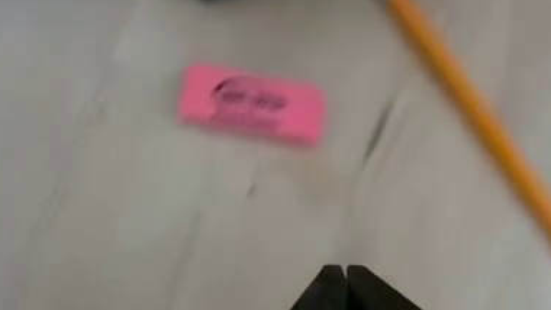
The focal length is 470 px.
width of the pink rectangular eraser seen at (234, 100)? My estimate is 2.1 cm.
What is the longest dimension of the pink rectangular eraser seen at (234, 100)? close to 5.1 cm
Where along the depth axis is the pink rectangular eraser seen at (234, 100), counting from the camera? That's 16.7 cm.
